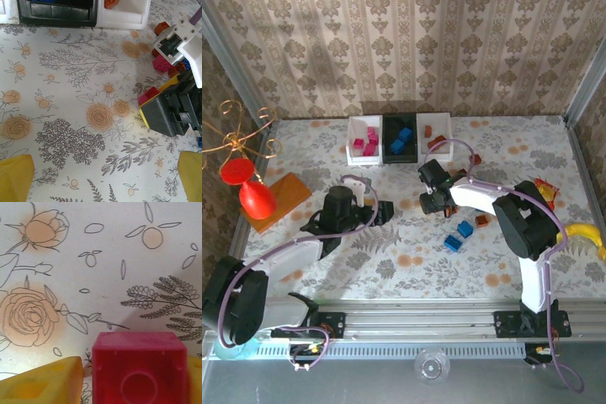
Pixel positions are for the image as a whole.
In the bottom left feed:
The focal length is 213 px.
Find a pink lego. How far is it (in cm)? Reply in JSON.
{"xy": [139, 364], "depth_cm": 7.3}
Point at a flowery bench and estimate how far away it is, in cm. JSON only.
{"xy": [178, 203], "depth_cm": 9.2}
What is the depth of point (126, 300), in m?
0.093
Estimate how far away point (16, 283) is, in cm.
9.3
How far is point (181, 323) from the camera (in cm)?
9.4
